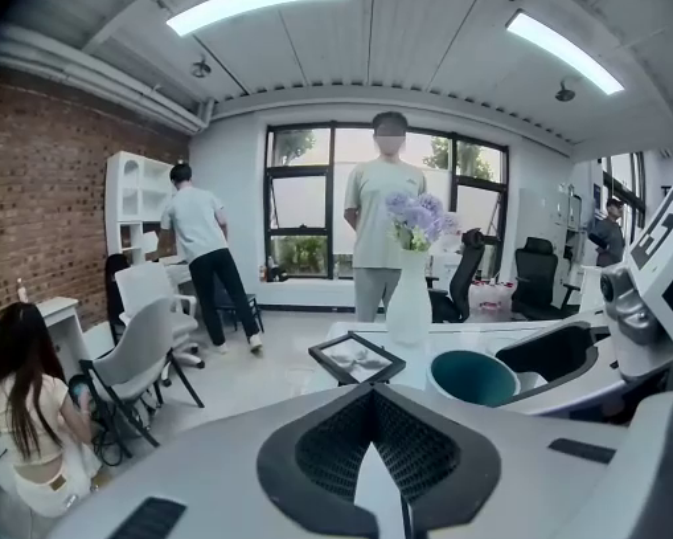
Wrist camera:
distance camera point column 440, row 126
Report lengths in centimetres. About 218.3 cm.
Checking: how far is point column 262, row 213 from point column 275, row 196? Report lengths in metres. Around 0.317 m, point to point.
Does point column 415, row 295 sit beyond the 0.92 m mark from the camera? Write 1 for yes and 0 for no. 0
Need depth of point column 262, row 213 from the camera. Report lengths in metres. It's about 2.727 m away.
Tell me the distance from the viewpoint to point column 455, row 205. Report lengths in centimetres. Roughly 242.7 cm.
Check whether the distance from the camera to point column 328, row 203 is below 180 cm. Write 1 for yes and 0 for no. 0
